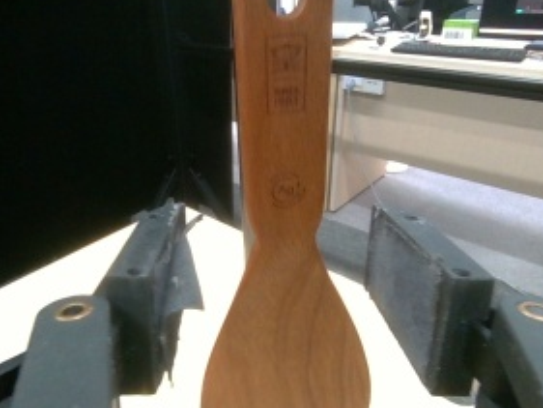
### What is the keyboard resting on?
The desk in the background.

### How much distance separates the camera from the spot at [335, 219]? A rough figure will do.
The distance between the lens and the spot at [335, 219] is 2.1 m.

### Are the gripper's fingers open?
Yes, they're open.

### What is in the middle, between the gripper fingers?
It is a brown wooden spatula, held upright.

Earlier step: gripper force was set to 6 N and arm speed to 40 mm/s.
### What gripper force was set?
6 N.

